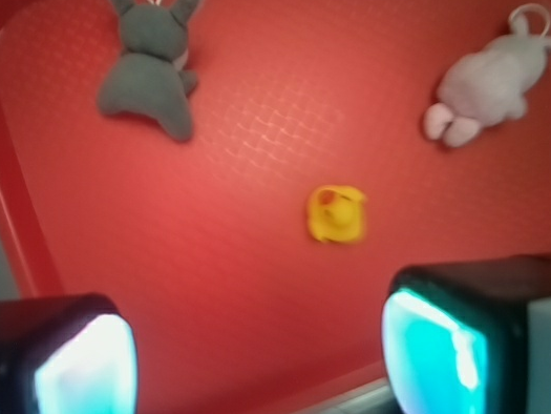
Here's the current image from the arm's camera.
How far does point 480,112 lie from the point of view of this shot? approximately 7.4 inches
Using depth, how far is point 480,112 from point 41,219? approximately 10.2 inches
Guess how far point 41,219 is from the lens. approximately 7.7 inches
Need the farther of point 445,214 and point 168,121 from the camera. point 445,214
What depth would a depth sensor at the camera report for point 181,394? approximately 8.0 inches
Kindly provide the distance between point 346,171 and point 168,121. approximately 4.2 inches
